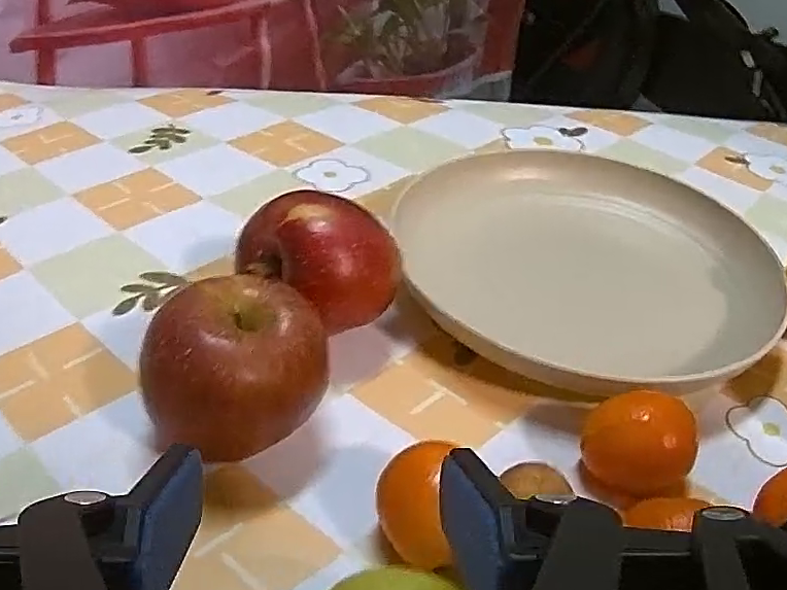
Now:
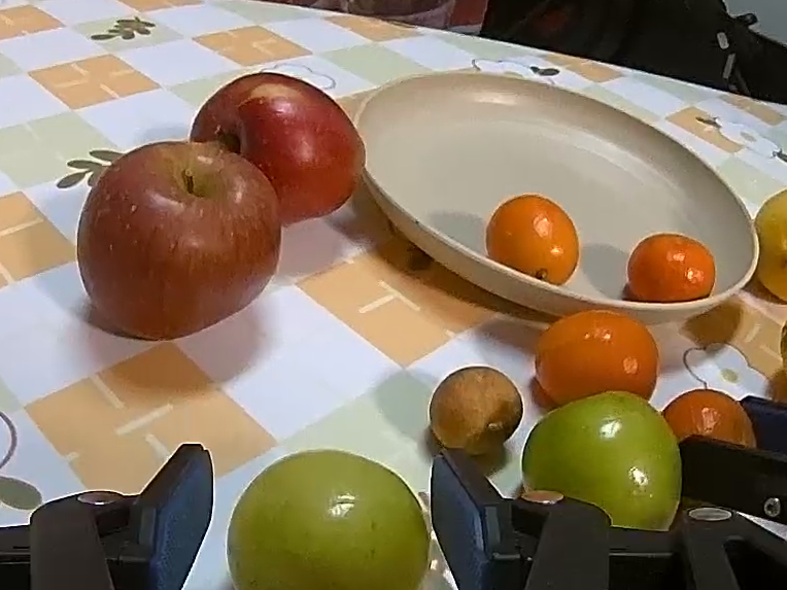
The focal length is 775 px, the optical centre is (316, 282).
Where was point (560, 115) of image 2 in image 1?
[590, 183]
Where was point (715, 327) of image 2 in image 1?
[755, 382]
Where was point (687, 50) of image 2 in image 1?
[713, 75]
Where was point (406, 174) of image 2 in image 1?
[445, 266]
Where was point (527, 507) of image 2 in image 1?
on the gripper
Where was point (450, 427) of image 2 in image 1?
hidden
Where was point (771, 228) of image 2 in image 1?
out of view
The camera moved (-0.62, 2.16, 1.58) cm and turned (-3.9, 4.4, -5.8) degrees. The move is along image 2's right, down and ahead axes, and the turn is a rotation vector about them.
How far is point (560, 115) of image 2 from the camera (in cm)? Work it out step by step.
Same point in image 1: (590, 183)
Lens distortion: too large to triangulate
Estimated depth ≈ 41.4 cm
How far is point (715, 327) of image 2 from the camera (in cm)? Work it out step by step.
Same point in image 1: (755, 382)
Lens distortion: too large to triangulate
Estimated depth ≈ 30.5 cm
